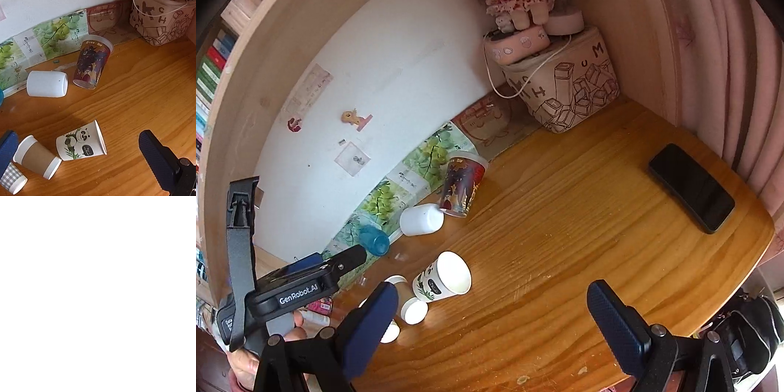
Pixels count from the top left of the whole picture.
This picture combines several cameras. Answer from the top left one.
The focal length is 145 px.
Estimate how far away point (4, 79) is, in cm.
41.3
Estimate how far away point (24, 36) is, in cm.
36.0
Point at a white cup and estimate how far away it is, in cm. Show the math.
Position in the image: (46, 84)
Opposite edges: (47, 97), (47, 71)
Size in the image = 97 - 71 = 26 px
True size: about 6.1 cm
Distance from the camera = focal length * true size / size in the image = 145 * 6.1 / 26 = 34.0 cm
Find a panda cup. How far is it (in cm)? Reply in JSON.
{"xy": [81, 141], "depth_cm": 24.6}
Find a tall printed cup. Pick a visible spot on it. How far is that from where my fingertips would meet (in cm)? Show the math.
Where the fingertips would meet: pixel (76, 127), depth: about 13.1 cm
Tall printed cup: pixel (92, 63), depth: about 31.8 cm
Forward = object depth - fingertip depth = 31.8 - 13.1 = 18.7 cm
Right of the fingertips: about 3.4 cm
Down from the fingertips: about -9.3 cm
Straight-line distance = sqrt(forward^2 + right^2 + down^2) = sqrt(18.7^2 + 3.4^2 + (-9.3)^2) = 21.2 cm
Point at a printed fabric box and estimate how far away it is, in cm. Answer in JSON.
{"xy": [162, 19], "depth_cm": 30.3}
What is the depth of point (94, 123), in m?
0.26
